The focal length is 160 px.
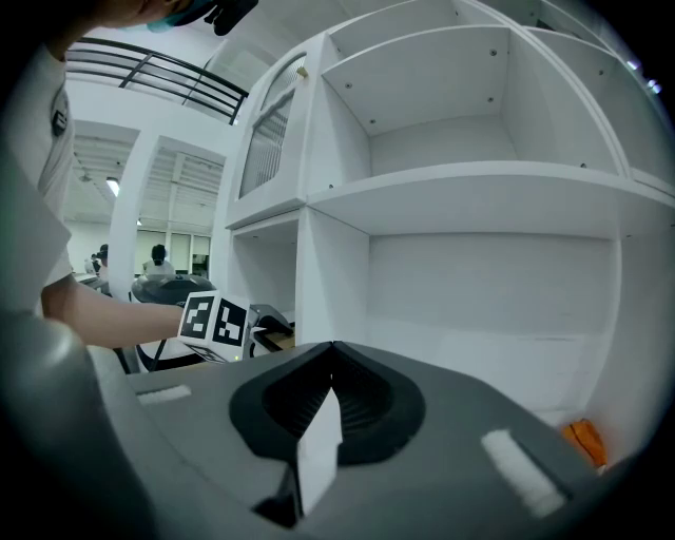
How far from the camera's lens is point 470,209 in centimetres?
18.8

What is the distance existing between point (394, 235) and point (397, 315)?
0.697 ft

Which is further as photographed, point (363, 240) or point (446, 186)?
point (363, 240)

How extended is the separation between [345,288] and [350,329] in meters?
0.11

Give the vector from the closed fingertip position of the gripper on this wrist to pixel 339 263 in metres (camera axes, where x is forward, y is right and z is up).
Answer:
(0.204, 0.012, 0.063)

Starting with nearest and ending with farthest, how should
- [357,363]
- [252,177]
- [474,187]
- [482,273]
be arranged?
[357,363] < [474,187] < [482,273] < [252,177]

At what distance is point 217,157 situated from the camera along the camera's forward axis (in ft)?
4.76

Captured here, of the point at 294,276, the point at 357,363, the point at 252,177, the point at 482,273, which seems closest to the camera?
the point at 357,363

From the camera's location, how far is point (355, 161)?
362mm

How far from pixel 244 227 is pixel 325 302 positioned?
0.27m

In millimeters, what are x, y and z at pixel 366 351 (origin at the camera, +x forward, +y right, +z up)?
(92, 19, -52)

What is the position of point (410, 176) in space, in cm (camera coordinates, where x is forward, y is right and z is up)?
(14.8, 7.9, 9.8)

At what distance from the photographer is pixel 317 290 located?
264 millimetres

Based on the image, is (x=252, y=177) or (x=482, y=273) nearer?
(x=482, y=273)

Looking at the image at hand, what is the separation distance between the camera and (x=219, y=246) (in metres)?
1.27

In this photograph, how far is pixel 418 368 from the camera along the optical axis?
0.07 metres

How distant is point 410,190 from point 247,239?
1.448ft

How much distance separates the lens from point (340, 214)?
0.887 ft

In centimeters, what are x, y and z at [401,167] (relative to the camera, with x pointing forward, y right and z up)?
(39.5, 18.5, 28.9)

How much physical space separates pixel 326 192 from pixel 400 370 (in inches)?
8.58

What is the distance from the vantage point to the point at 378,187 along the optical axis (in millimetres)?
170

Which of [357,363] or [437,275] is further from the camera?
[437,275]

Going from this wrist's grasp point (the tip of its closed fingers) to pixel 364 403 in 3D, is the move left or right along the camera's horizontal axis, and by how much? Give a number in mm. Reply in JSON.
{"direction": "right", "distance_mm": 22}

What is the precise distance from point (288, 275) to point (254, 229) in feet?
0.91

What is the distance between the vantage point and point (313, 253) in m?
0.25

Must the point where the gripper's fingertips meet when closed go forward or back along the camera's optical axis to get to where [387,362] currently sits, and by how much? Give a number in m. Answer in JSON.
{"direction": "back", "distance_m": 0.030}

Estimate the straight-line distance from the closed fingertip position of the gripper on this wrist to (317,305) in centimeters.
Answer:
16.1
